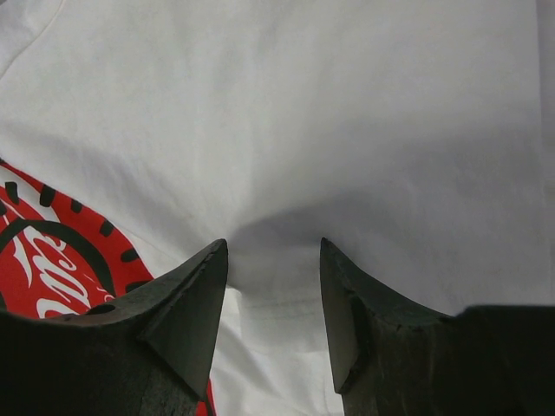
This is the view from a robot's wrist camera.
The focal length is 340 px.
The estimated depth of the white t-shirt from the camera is 123 millimeters.
